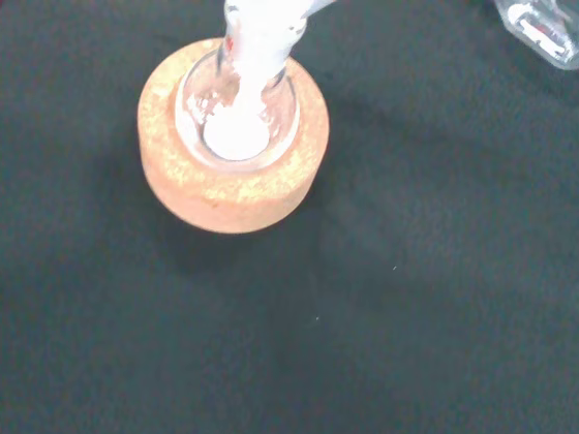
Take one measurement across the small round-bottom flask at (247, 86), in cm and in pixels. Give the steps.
Actual size ~ 4.4 cm
Edge pixels: (182, 81), (294, 90)
Apparent size = sqrt((294 - 182)**2 + (90 - 81)**2) = 112 px
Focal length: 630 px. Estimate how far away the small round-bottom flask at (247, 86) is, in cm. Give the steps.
Distance = focal length * actual size / apparent size = 630 * 4.4 / 112 = 24.8 cm
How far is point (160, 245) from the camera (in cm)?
26.4
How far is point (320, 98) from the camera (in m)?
0.263
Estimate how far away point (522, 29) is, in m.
0.330
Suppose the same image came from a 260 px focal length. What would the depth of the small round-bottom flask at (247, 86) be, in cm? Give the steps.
Distance = focal length * actual size / apparent size = 260 * 4.4 / 112 = 10.2 cm
